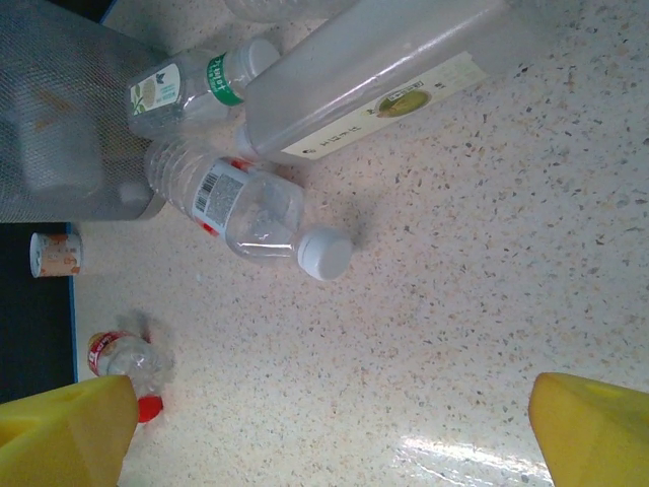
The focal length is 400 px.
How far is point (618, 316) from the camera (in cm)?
17.0
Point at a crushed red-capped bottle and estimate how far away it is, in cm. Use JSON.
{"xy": [127, 355], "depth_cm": 43.1}
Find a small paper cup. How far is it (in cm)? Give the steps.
Position in the image: (55, 253)
Edges: (55, 234), (55, 275)
Apparent size = 275 - 234 = 41 px
Actual size ≈ 6.8 cm
Distance from the camera = focal length * actual size / apparent size = 400 * 6.8 / 41 = 66.3 cm
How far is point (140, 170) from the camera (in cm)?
40.8
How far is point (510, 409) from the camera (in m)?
0.20
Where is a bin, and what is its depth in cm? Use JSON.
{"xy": [61, 112], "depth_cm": 33.8}
